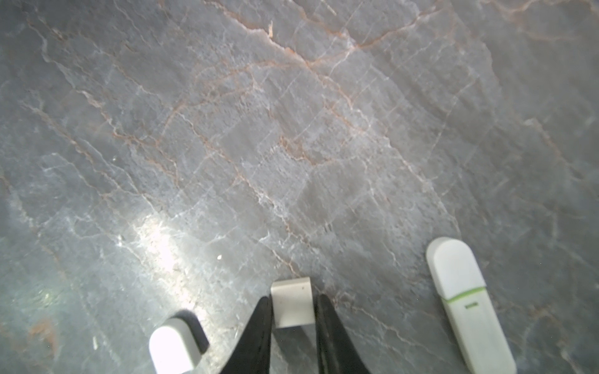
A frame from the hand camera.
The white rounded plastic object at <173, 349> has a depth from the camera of 9.2 centimetres.
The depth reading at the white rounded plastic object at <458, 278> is 8.7 centimetres.
